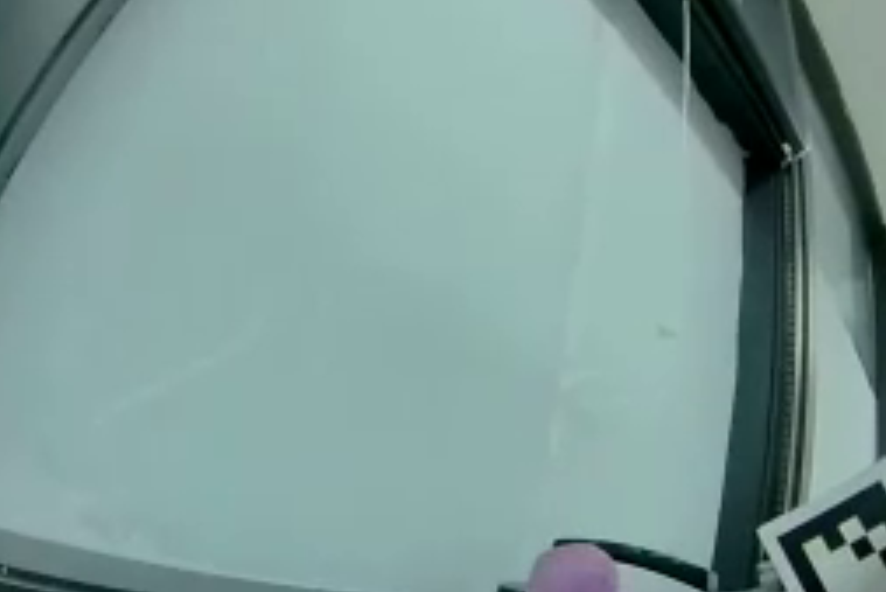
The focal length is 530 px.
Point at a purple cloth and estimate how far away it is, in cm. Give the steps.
Location: (572, 576)
Edge pixels: (527, 585), (618, 573)
Apparent size = sqrt((618 - 527)^2 + (585 - 573)^2) = 92 px
True size ≈ 5.7 cm
Depth = focal length * true size / apparent size = 530 * 5.7 / 92 = 32.8 cm
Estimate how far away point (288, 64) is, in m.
0.290
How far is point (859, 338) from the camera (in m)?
1.858
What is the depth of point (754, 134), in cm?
78.2
